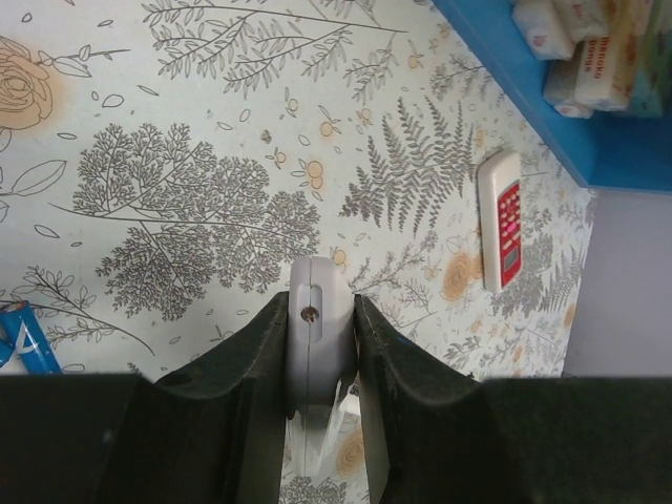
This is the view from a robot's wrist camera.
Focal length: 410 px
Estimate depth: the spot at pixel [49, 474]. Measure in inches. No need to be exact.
About 1 in.

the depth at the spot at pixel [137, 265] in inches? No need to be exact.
About 7 in.

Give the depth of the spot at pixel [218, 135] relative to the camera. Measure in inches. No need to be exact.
About 8 in.

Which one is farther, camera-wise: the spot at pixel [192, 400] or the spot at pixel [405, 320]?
The spot at pixel [405, 320].

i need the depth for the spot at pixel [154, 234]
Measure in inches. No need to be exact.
About 7 in.

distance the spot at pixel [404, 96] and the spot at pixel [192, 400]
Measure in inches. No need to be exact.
About 11 in.

